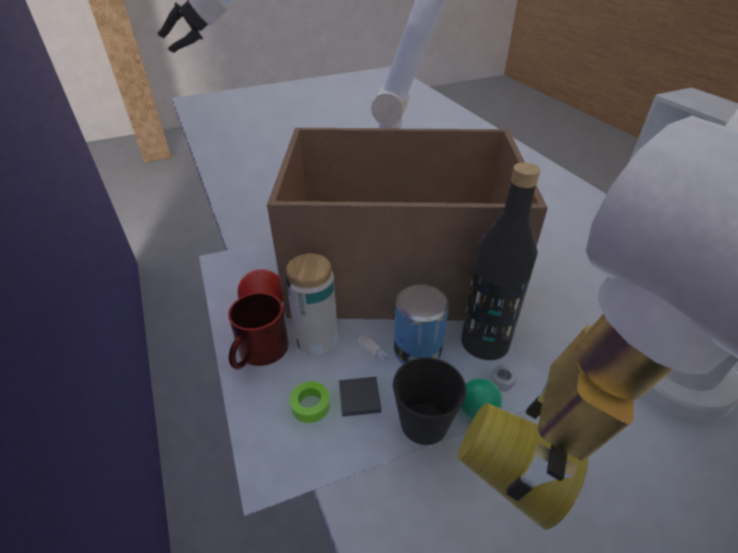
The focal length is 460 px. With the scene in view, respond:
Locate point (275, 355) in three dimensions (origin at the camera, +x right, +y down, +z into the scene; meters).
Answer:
(-0.140, 0.118, 0.690)

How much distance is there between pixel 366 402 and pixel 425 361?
4.13 inches

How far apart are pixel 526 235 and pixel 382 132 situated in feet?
1.190

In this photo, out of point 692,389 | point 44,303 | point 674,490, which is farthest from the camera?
point 44,303

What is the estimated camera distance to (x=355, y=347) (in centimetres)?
71.9

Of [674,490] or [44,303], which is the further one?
[44,303]

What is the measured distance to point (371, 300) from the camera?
739 millimetres

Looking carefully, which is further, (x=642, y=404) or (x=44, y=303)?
(x=44, y=303)

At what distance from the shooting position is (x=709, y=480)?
56.0 centimetres

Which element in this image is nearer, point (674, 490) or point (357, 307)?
point (674, 490)

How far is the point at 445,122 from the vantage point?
139.8 cm

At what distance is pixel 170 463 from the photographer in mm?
1236

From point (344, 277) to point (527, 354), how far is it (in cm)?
30.6

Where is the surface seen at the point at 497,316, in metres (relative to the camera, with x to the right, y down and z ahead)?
(0.178, 0.056, 0.638)

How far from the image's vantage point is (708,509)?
534mm

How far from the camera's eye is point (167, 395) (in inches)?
55.03

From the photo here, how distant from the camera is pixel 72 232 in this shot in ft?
3.427

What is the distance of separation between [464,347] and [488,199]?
32.9 cm

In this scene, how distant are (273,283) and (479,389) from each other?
357 mm

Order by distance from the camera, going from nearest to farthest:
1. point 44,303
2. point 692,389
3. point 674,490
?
point 674,490 < point 692,389 < point 44,303

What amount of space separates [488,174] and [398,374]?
18.26 inches

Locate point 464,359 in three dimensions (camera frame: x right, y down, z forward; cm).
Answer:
(14.5, 12.7, 70.1)

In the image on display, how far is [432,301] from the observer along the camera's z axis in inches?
25.16
